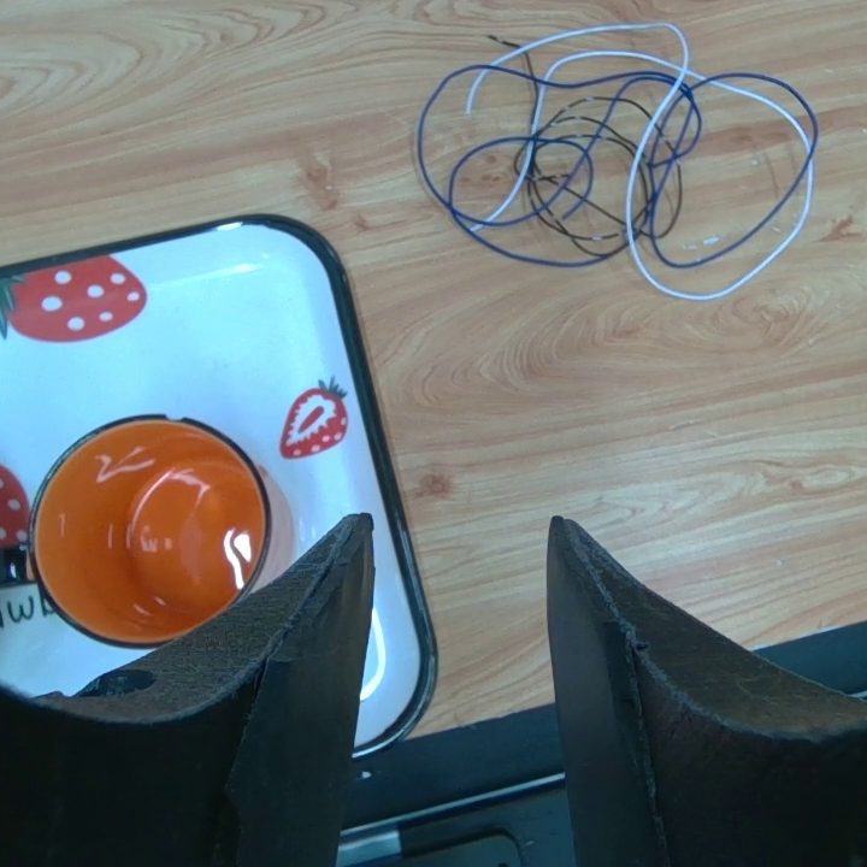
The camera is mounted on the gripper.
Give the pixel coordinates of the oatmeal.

No oatmeal in view

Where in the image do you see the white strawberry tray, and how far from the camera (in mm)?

column 351, row 348, 384 mm

